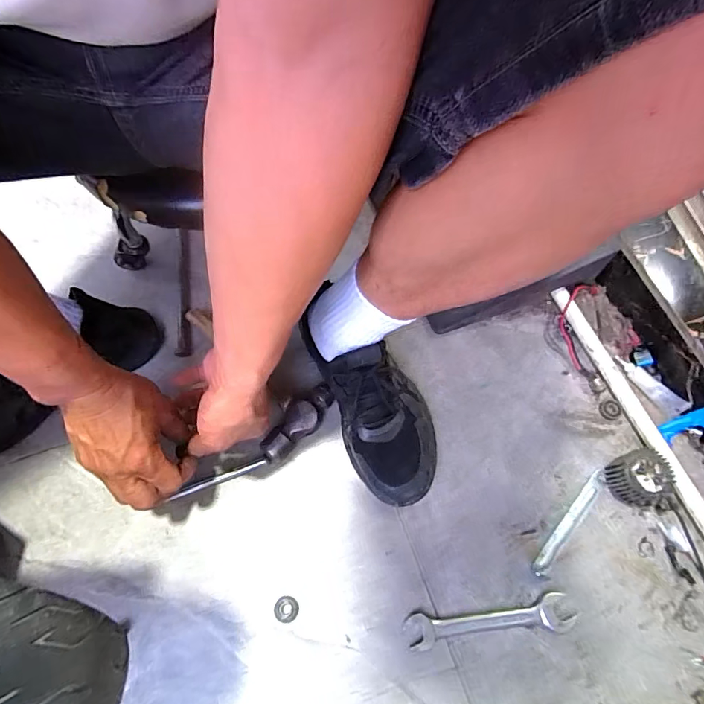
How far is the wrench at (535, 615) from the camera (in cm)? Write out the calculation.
Edge pixels: (404, 632), (576, 608)
Real span across the view ≈ 18.8 cm
Apparent span = √((576 - 404)² + (632 - 608)²) = 174 px
Focal length ≈ 430 px
Depth = focal length × real span / apparent span = 430 × 18.8 / 174 = 46.5 cm
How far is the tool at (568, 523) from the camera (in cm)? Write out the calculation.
Edge pixels: (603, 474), (534, 574)
Real span across the view ≈ 14.2 cm
Apparent span = √((603 - 534)² + (574 - 474)²) = 121 px
Depth = focal length × real span / apparent span = 430 × 14.2 / 121 = 50.5 cm
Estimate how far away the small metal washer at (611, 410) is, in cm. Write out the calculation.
Edge pixels: (598, 410), (621, 410)
Real span across the view ≈ 3.0 cm
Apparent span = 621 - 598 = 23 px
Depth = focal length × real span / apparent span = 430 × 3.0 / 23 = 56.1 cm
